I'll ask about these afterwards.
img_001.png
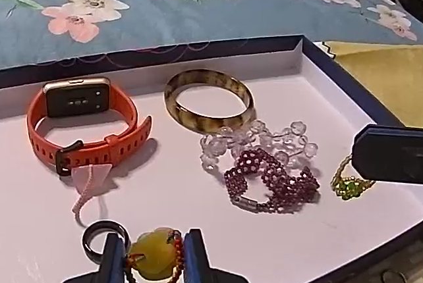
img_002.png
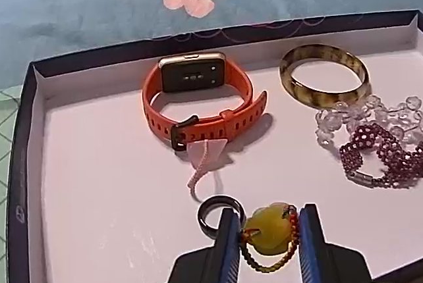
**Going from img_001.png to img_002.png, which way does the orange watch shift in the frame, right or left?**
Right.

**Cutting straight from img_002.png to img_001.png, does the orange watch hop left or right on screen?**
Left.

